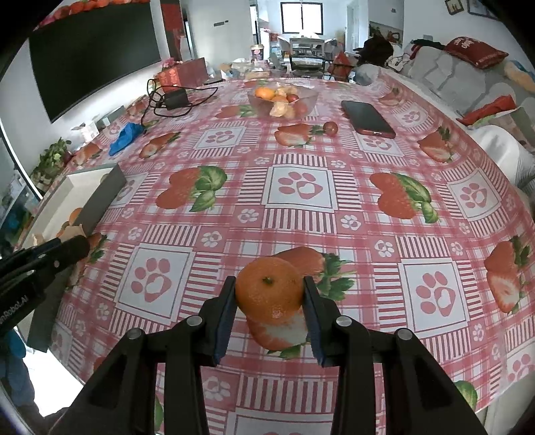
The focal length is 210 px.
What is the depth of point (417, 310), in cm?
12.5
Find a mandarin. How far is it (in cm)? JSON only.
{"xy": [269, 289], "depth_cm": 9.6}
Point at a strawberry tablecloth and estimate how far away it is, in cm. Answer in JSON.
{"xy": [301, 187], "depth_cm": 21.4}
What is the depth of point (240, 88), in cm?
50.6
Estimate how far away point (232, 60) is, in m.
3.35
